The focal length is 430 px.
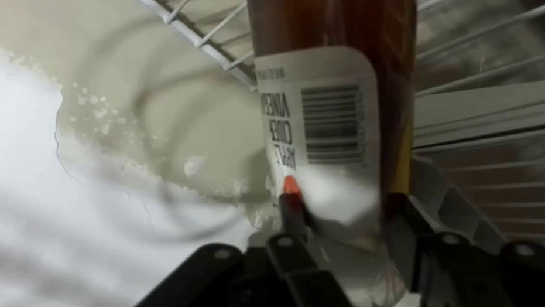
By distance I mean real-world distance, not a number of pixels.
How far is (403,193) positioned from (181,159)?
0.621 feet

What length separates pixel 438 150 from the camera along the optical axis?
0.293m

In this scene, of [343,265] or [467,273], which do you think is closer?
[467,273]

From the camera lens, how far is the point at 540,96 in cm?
24.2

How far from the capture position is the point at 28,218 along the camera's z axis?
261 millimetres

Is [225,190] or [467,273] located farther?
[225,190]

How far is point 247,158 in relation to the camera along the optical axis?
13.43 inches

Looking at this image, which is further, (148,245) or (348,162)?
(148,245)

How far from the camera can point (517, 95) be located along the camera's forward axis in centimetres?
25.1

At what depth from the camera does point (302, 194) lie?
0.163m

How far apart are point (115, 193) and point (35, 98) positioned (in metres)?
0.078

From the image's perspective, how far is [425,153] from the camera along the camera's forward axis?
300 millimetres

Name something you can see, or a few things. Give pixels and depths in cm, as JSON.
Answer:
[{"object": "bottle", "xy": [329, 6], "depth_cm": 14.2}]

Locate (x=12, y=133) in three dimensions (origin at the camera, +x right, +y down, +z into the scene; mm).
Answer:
(-159, -12, 261)

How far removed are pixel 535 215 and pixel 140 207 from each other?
0.940 ft

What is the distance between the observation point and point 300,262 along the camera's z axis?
0.113m

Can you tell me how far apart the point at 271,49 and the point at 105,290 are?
0.209 m

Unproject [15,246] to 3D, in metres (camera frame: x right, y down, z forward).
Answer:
(-0.155, 0.056, 0.256)
